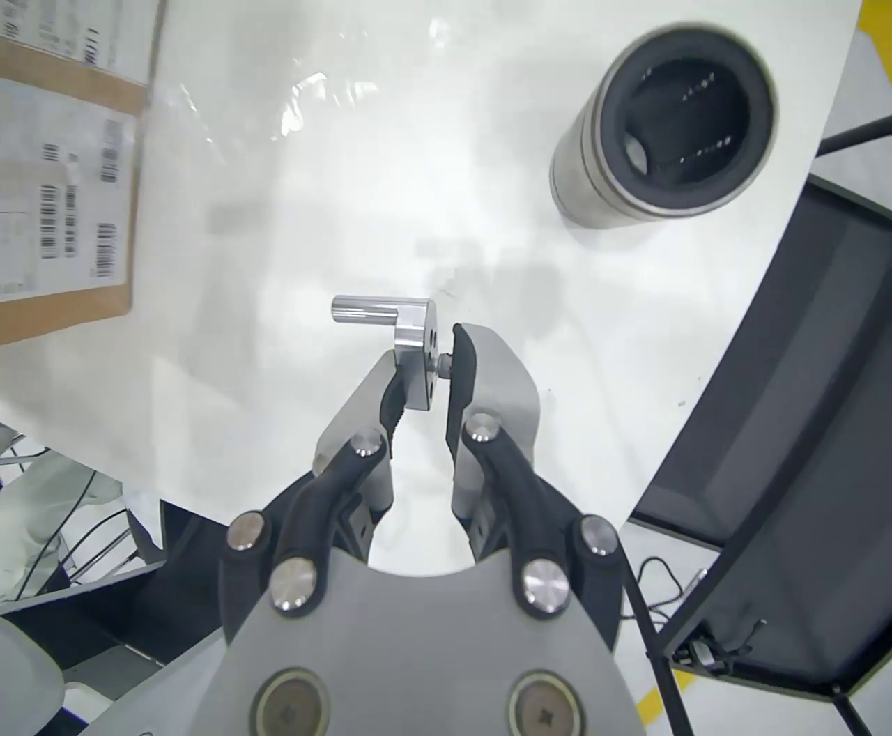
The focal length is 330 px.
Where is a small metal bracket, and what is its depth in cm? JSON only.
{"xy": [413, 318], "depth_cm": 11.3}
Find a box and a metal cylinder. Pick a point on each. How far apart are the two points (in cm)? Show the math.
Box: at (91, 200), depth: about 17.2 cm
Metal cylinder: at (673, 134), depth: about 11.0 cm
Difference across the image: about 27.5 cm
Depth difference = 17.2 - 11.0 = 6.2 cm
Straight-line distance = sqrt(difference across the image^2 + depth difference^2) = sqrt(27.5^2 + 6.2^2) = 28.2 cm
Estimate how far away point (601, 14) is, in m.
0.129
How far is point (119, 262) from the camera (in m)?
0.203
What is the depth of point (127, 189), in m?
0.189
